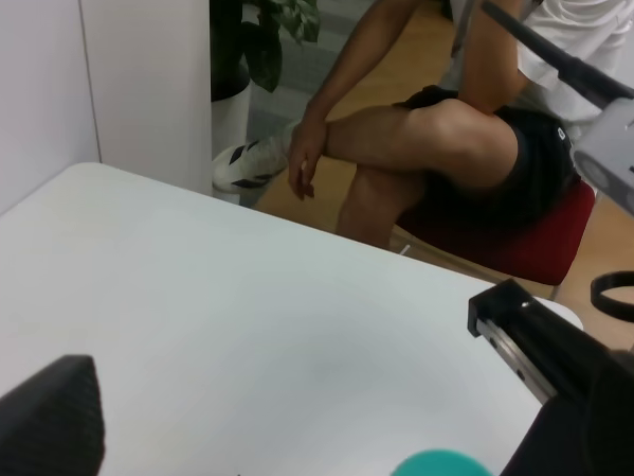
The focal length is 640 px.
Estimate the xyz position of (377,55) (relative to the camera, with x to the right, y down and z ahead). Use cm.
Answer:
(10.6, -32.0, 113.3)

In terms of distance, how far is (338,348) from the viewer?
1.832 ft

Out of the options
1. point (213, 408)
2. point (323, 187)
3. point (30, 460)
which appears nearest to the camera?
point (30, 460)

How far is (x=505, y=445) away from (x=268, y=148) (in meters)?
0.861

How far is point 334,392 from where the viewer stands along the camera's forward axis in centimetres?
51.7

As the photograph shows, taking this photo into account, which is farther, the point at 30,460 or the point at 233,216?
the point at 233,216

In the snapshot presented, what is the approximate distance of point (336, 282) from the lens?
2.061 feet

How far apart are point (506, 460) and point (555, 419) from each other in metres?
0.345

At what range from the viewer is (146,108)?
83.0 centimetres

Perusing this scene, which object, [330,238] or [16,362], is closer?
[16,362]

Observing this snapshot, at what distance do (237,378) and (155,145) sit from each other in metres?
0.470

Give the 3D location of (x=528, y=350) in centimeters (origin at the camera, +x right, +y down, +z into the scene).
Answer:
(6.7, 3.6, 20.3)

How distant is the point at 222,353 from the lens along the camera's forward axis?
0.531 m

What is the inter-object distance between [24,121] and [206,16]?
0.386 meters

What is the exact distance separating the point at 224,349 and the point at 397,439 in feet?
0.516

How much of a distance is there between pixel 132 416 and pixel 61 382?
38.7 centimetres

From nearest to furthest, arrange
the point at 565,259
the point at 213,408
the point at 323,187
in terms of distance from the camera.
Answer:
the point at 213,408 < the point at 565,259 < the point at 323,187

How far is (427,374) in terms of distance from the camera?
0.550 m

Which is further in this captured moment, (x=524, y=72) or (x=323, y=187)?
(x=323, y=187)

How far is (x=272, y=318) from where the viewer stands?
1.882 feet

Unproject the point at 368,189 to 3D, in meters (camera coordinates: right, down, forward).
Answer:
(0.092, -0.087, 1.140)

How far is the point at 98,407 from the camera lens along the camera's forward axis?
118 mm

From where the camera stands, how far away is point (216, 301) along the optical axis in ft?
1.900
